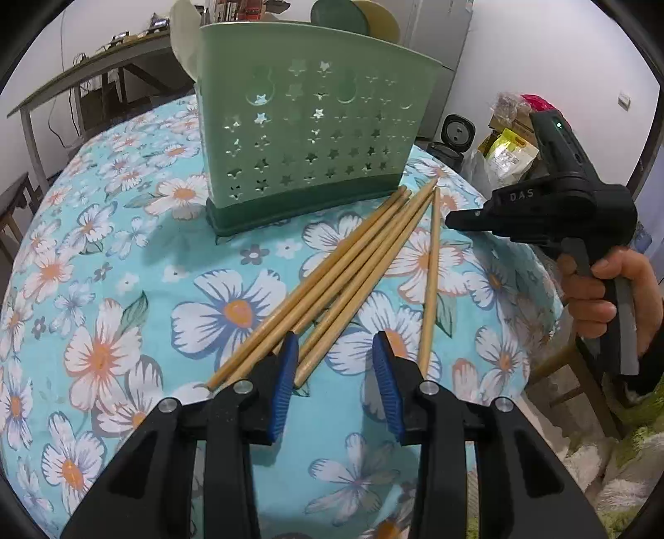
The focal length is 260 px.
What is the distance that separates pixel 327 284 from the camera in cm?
14.3

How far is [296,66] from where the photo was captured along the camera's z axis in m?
0.103

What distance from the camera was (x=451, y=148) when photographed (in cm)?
147.0

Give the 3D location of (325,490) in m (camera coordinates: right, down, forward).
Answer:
(-0.003, 0.089, 0.080)

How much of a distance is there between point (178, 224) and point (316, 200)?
0.349 ft

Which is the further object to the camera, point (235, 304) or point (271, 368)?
point (235, 304)

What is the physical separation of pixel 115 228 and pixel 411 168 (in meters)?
0.308

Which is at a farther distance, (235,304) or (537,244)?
(537,244)

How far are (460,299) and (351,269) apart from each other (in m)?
0.079

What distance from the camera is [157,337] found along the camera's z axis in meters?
0.107

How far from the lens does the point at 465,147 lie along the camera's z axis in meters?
1.394

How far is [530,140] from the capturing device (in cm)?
102.0

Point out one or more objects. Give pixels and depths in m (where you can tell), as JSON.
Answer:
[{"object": "floral tablecloth", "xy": [124, 290], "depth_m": 0.119}, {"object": "upright green utensil holder", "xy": [307, 124], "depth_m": 0.139}, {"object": "long wooden bench table", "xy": [83, 78]}, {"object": "dark cooker", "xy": [454, 137], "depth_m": 1.409}]

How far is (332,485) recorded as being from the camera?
3.23 inches

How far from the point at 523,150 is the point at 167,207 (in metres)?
1.675

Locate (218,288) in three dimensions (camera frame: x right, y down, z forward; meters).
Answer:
(-0.063, 0.005, 0.133)

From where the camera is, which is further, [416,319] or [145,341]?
[416,319]

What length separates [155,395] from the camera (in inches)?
3.50
